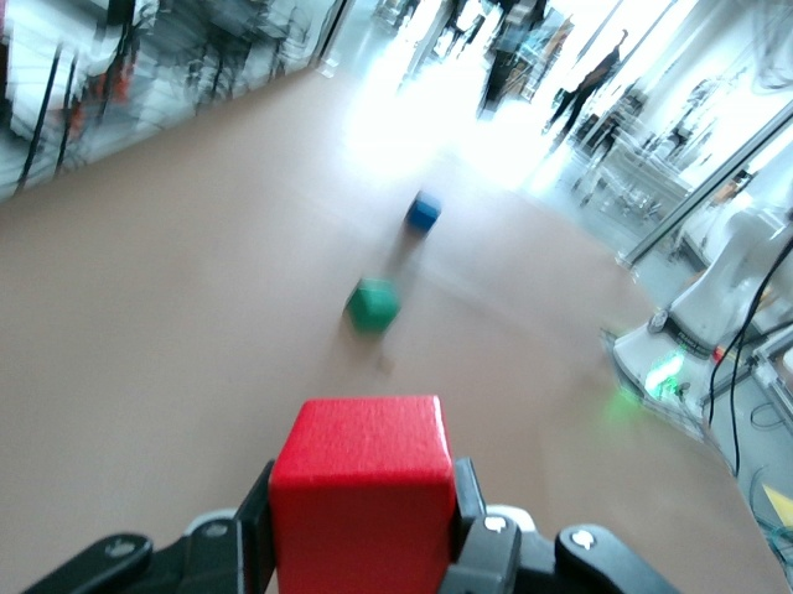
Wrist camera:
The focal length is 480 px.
Pushing the green cube near (x=373, y=306) to the red block near (x=362, y=482) moves it, in depth from the camera, closer
the small dark blue cube near (x=425, y=209) is the destination; in depth from the camera, the green cube near (x=373, y=306) goes farther
the on-screen vertical direction for getting the red block near (x=362, y=482) to the small dark blue cube near (x=425, y=209) is up
The vertical direction in the picture that takes the green cube near (x=373, y=306) to the small dark blue cube near (x=425, y=209) is up.
